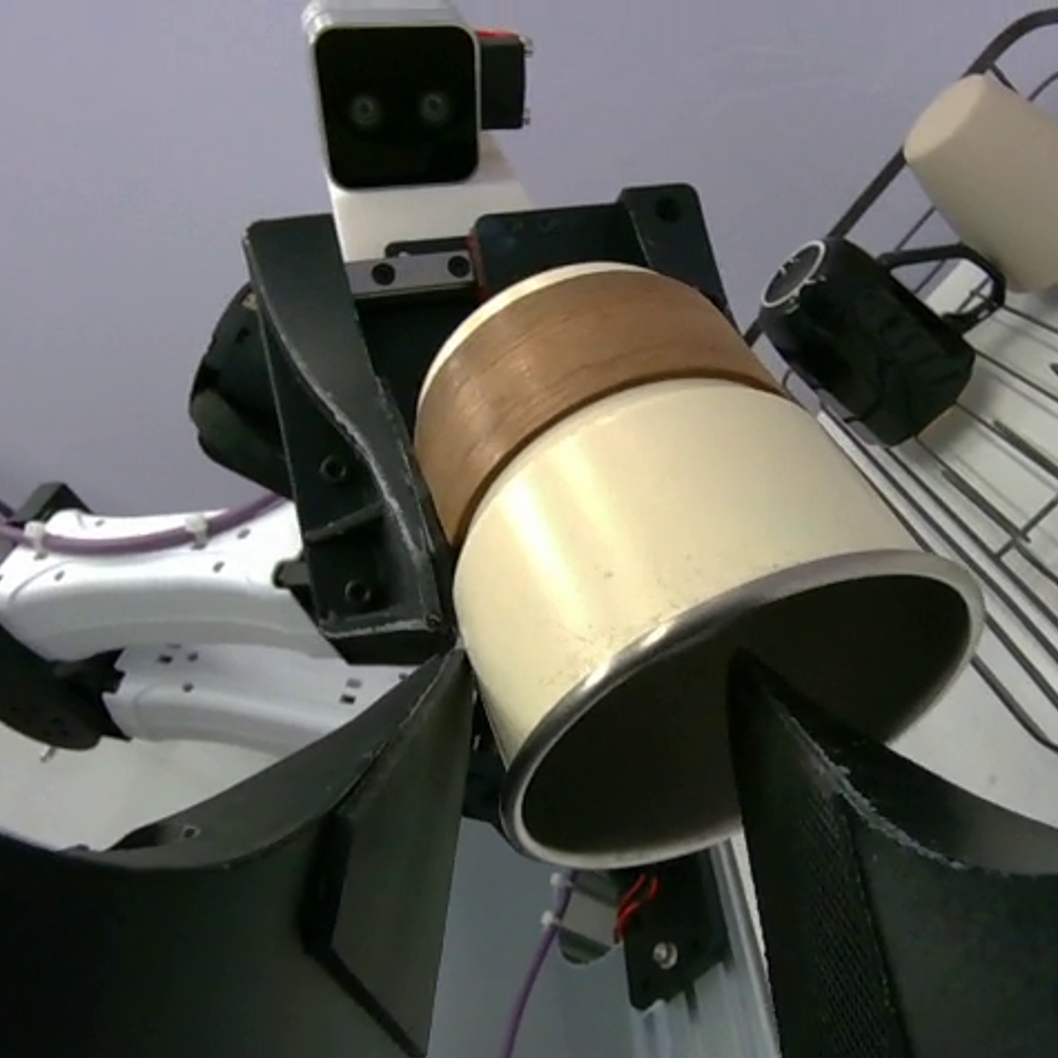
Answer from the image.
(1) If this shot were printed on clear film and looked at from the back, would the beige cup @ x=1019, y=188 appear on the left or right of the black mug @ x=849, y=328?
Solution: Left.
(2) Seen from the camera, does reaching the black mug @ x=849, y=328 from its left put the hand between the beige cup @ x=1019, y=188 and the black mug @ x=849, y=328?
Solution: No.
